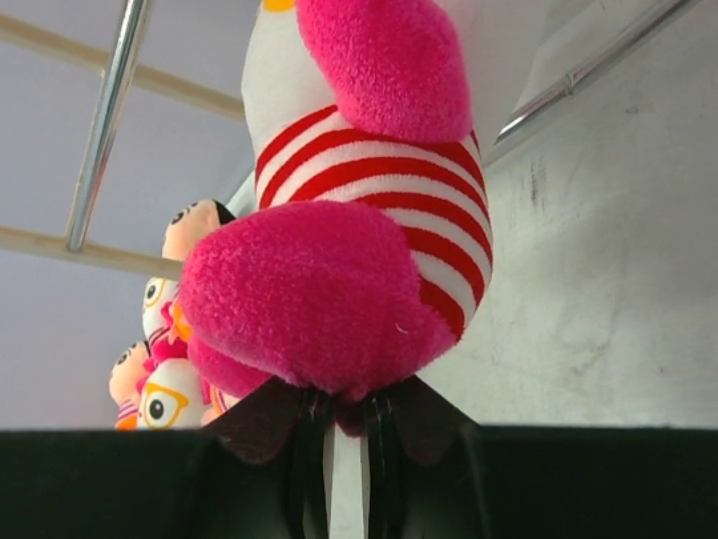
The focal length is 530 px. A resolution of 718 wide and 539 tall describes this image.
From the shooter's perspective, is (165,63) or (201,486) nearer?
(201,486)

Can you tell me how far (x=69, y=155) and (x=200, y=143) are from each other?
0.619ft

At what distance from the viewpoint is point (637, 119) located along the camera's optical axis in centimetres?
21.8

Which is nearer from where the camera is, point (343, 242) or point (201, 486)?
point (201, 486)

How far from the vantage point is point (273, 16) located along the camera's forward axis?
0.477 feet

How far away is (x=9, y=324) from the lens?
2.880 ft

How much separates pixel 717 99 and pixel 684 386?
4.14 inches

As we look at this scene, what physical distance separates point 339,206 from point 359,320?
0.076 ft

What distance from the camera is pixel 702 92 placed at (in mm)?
197

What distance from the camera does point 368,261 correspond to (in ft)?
0.325

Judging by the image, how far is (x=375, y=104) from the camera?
0.116 meters

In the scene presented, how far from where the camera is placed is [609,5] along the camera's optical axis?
241 millimetres

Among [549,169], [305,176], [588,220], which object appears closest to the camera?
[305,176]

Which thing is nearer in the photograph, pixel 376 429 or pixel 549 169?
pixel 376 429

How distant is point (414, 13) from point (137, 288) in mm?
1011

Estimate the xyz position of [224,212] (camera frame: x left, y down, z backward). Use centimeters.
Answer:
(16.6, -7.0, -64.0)

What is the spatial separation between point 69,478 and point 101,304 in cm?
104.8

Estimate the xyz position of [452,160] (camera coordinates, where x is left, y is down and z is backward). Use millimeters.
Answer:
(-22, -25, -121)

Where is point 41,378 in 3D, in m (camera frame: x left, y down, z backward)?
(0.541, 0.186, -0.876)

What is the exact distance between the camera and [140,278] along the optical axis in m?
1.024

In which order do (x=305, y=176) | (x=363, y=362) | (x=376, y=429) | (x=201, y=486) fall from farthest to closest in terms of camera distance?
(x=305, y=176) → (x=363, y=362) → (x=376, y=429) → (x=201, y=486)

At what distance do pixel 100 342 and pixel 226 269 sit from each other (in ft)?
3.189

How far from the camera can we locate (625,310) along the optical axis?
0.207 m
